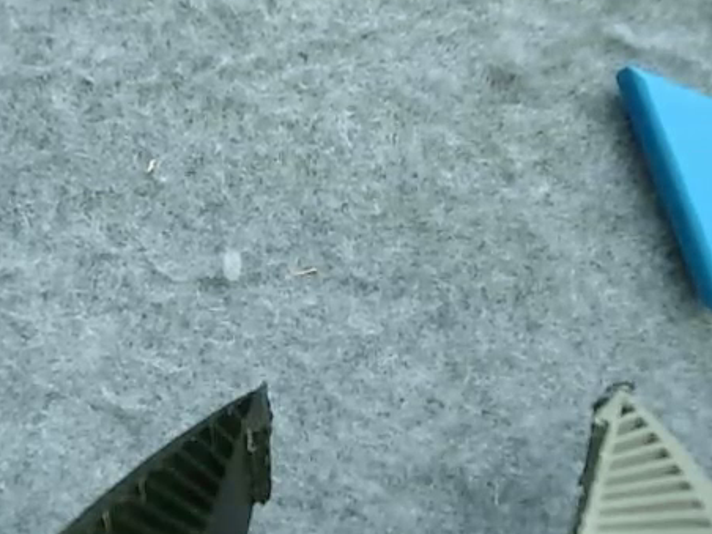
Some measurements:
Prompt: Check whether the distance from the camera to the blue triangle @ (711, 177) is below 6 centimetres.
Response: no

Prompt: I need the actual distance from the surface at (207, 68) to the blue triangle @ (711, 177), not the on-screen one. Round it. Say it as you would aloud.
Response: ten centimetres

Prompt: What is the distance between the camera and the surface at (437, 111)? Round it. Say it as you would aloud.
Response: fourteen centimetres

